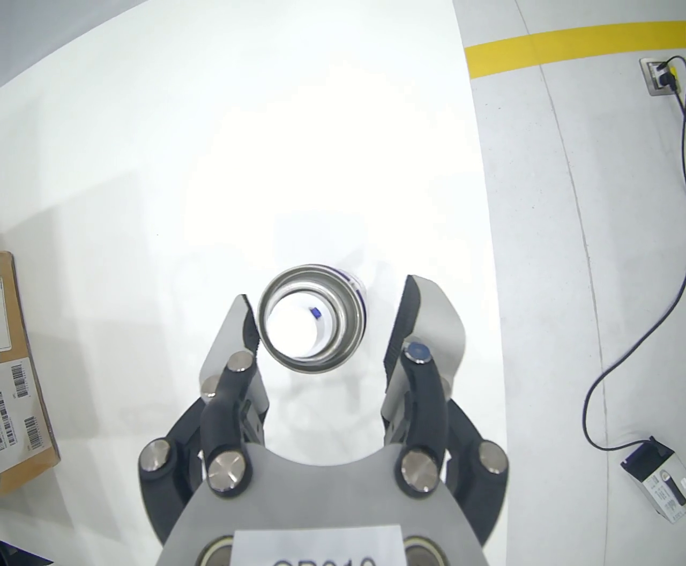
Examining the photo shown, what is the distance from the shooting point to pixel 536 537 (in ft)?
2.295

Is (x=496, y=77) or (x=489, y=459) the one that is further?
(x=496, y=77)

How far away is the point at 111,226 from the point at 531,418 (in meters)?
0.969

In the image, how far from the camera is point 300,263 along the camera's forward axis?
196mm

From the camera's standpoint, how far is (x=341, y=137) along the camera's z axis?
0.605 ft

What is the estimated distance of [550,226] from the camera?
2.205 feet

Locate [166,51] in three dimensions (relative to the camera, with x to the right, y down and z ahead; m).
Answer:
(-0.141, -0.193, 0.199)

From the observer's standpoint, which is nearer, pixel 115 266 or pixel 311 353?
pixel 311 353

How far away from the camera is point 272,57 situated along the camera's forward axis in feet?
0.613

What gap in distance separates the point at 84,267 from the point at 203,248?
0.126 m

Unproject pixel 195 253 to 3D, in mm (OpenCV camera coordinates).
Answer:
(-114, -22, 208)

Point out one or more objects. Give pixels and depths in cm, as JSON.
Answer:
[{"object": "upright can", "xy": [313, 324], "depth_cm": 8.3}]

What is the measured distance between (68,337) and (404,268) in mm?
316

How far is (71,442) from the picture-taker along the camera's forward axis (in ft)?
0.812

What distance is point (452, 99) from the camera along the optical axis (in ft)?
0.564

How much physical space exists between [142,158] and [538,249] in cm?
85.1

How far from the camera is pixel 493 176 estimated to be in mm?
693

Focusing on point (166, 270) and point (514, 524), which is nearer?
point (166, 270)
